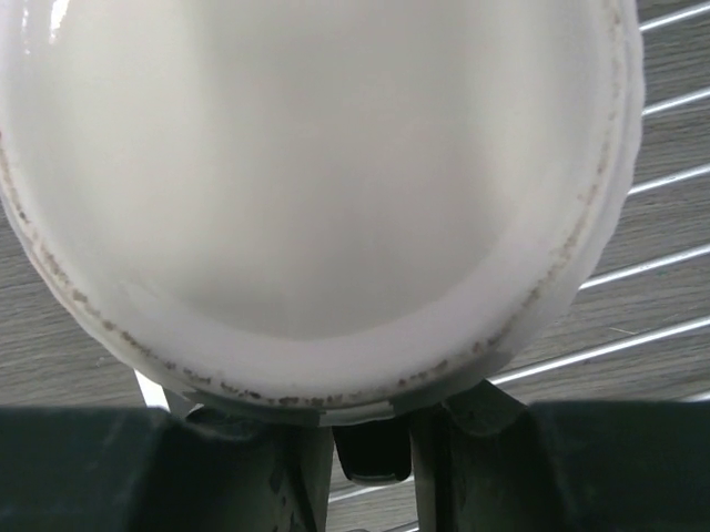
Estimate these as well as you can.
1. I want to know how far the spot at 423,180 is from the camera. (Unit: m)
Approx. 0.071 m
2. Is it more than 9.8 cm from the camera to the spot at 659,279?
Yes
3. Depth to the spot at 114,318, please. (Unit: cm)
Approx. 7.4 cm
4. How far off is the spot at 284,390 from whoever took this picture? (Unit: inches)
Approx. 2.8 in
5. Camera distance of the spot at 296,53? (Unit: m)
Approx. 0.072 m
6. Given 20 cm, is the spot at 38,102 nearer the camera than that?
Yes
